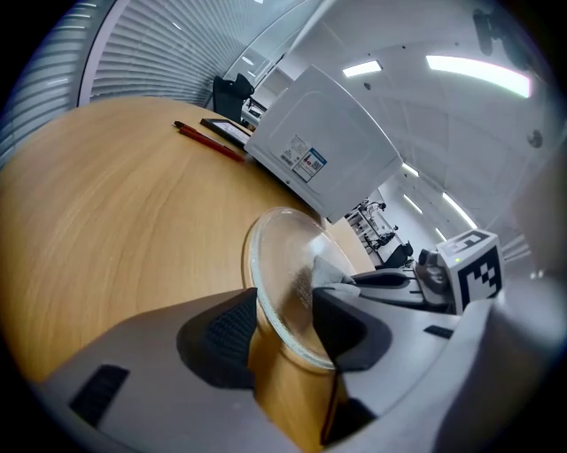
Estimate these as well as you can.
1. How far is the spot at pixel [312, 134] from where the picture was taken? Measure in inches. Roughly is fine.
10 inches
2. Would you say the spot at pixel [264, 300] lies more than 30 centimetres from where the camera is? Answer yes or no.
no
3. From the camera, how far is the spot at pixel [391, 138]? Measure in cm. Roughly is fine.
318 centimetres
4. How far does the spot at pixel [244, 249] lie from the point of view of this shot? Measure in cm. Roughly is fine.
14 centimetres
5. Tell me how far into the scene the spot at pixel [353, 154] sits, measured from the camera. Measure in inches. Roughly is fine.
10 inches
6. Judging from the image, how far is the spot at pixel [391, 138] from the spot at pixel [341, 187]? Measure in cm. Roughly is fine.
518 centimetres
